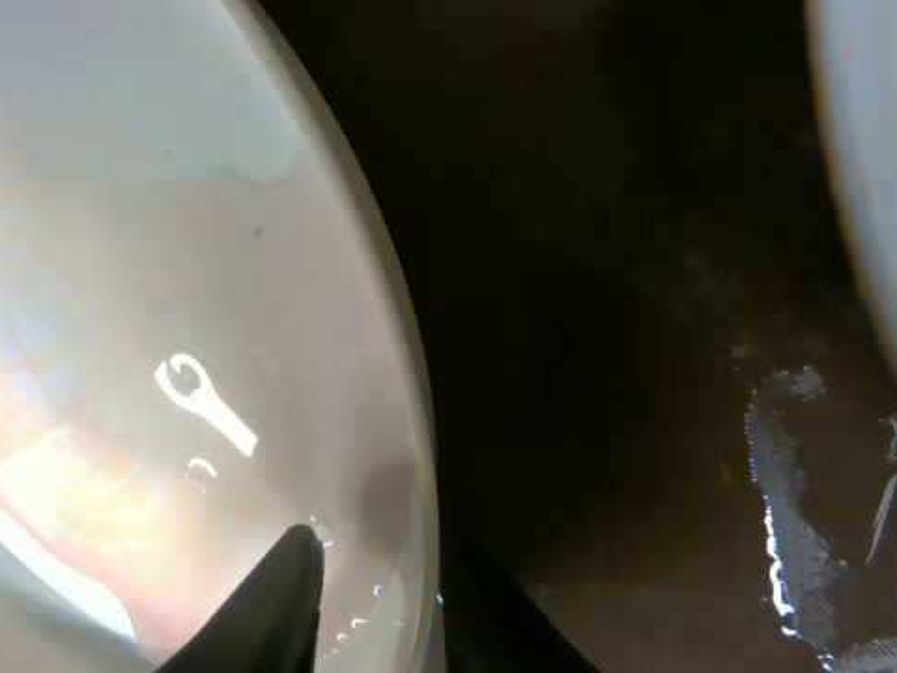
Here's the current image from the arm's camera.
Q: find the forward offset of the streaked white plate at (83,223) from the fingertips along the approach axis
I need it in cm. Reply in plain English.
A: For the fingertips to be even with the streaked white plate at (83,223), the arm must advance 3.2 centimeters.
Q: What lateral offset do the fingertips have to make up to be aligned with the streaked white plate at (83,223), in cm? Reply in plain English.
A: In the left-right direction, the streaked white plate at (83,223) is displaced from the claw by 5.2 centimeters left.
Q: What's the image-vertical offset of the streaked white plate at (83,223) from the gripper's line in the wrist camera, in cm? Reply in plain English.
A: In the gripper's own frame, the streaked white plate at (83,223)'s up/down displacement from the approach line is 4.5 centimeters up.
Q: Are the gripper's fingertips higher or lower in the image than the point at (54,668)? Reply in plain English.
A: In the image, the gripper's fingertips appear higher than the point at (54,668).
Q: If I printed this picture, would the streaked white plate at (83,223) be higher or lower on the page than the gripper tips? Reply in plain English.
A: In the picture, the streaked white plate at (83,223) appears higher than the gripper tips.
